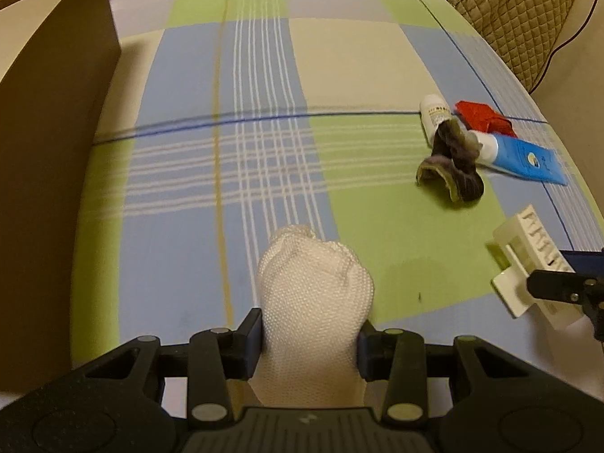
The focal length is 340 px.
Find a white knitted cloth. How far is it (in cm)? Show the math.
Position in the image: (315, 288)
Opposite edges: (262, 314), (364, 321)
Size in pixels = √((364 - 262)² + (321 - 314)²) = 102 px
True size ≈ 3.9 cm
Distance = focal length · true size / size in pixels = 340 · 3.9 / 102 = 13.0 cm
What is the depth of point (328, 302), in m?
0.126
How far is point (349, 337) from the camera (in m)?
0.123
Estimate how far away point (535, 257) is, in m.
0.186
